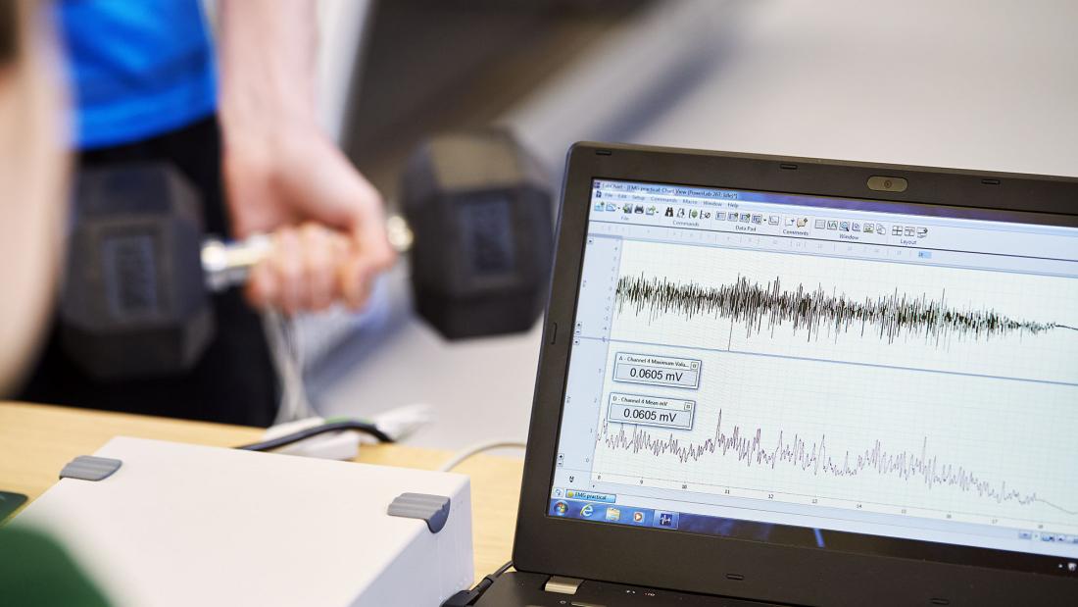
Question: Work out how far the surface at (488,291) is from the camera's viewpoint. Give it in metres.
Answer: 1.063

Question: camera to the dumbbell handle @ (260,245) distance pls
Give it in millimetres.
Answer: 1086

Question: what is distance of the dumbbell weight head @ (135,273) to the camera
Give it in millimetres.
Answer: 1036

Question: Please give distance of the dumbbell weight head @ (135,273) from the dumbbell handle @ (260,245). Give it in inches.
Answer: 3.4

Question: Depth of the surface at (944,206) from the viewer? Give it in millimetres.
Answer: 753

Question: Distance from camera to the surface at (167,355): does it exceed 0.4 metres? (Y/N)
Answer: Y

